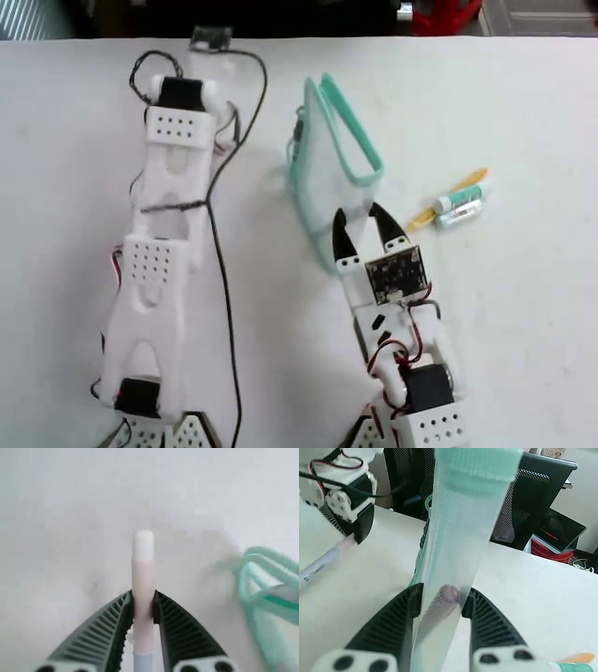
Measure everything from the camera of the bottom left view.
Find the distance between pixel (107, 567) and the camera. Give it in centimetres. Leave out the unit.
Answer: 19.5
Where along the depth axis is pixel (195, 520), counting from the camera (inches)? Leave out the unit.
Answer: 7.5
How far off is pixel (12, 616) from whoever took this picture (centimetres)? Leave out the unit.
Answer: 19.8
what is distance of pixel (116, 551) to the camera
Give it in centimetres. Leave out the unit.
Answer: 19.3
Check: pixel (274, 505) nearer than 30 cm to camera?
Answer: Yes
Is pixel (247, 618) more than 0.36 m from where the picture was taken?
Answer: No
